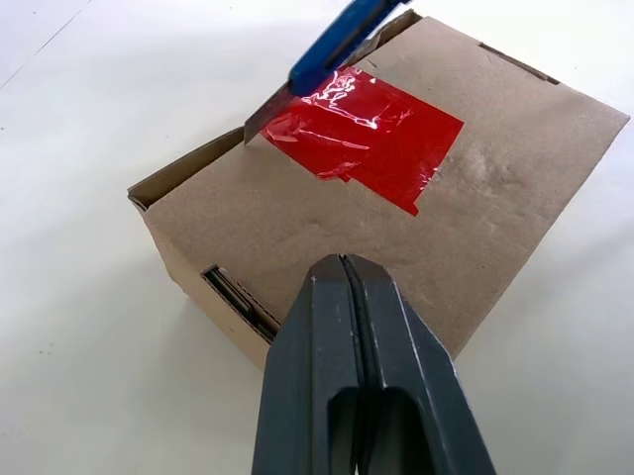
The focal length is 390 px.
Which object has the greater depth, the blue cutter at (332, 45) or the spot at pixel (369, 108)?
Farther: the spot at pixel (369, 108)
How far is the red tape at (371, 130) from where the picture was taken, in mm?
Looks like 131 mm.
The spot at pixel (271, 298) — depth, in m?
It's about 0.096 m away.
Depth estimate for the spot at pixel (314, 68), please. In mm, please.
That's 118 mm.
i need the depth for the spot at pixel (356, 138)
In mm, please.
Close to 129 mm.
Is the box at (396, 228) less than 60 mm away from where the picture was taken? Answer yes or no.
no
